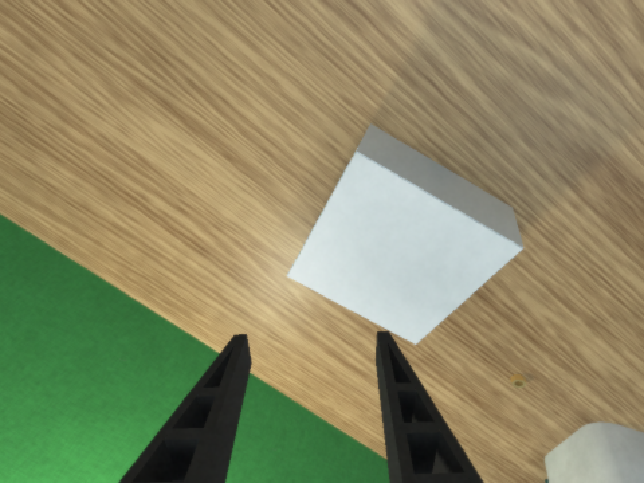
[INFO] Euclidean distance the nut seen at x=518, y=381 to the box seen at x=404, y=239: 24 cm
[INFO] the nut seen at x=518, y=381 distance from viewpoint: 36 cm
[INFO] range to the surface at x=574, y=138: 22 cm
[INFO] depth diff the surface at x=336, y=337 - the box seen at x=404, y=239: 16 cm
